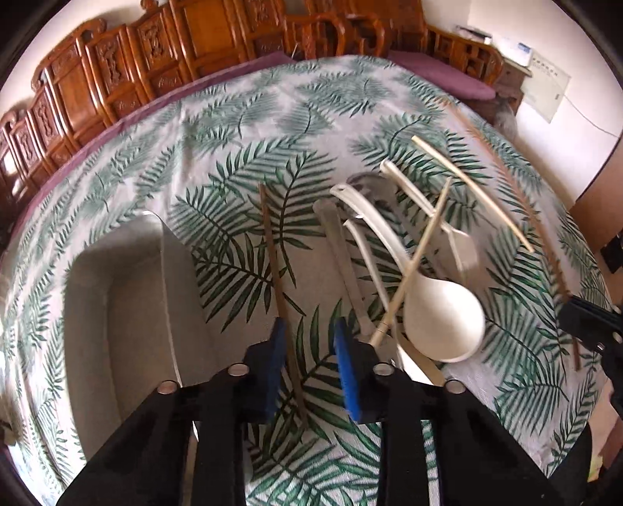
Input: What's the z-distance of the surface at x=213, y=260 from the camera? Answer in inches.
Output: 7 in
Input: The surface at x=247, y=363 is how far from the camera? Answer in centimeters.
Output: 9 cm
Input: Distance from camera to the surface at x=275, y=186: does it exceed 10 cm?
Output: Yes
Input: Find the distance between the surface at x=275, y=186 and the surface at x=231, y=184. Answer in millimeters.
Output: 47 mm
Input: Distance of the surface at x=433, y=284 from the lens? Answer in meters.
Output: 0.15 m
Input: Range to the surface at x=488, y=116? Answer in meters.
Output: 0.72 m
